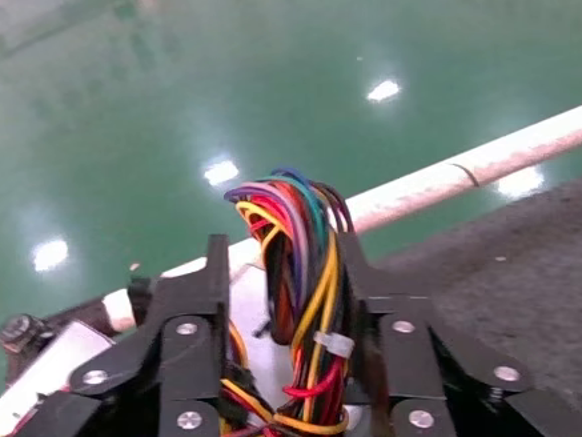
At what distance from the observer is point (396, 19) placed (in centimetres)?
310.1

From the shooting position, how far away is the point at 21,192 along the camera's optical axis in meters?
2.521

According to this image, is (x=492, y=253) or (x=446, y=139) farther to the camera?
(x=446, y=139)

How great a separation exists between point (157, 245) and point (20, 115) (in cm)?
176.3

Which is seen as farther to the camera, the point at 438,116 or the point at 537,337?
the point at 438,116

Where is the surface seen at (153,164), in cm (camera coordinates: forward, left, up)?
(246.7, 59.1, 23.1)

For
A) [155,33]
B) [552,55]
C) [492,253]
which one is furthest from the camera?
[155,33]

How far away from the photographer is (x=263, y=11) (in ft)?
11.993

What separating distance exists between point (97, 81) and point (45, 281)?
5.669 ft

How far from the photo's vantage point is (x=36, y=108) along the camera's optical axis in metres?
3.245

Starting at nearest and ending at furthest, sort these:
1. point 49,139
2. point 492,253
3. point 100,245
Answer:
point 492,253 < point 100,245 < point 49,139

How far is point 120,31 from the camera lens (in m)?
3.986

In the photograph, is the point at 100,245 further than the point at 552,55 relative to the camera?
No

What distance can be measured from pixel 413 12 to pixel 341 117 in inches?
41.03

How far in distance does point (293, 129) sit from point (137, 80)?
4.102 ft

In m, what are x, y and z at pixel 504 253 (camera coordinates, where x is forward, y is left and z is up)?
(0.481, -0.170, -0.029)

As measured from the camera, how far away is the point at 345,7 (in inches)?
133.78

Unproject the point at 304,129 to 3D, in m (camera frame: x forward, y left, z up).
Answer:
(2.424, -0.049, 0.362)

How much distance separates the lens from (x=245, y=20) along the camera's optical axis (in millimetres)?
3591

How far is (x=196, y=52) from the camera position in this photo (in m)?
3.380

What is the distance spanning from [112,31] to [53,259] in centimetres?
245.6

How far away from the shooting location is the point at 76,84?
11.175 ft

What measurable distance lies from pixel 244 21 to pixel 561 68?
6.273 feet
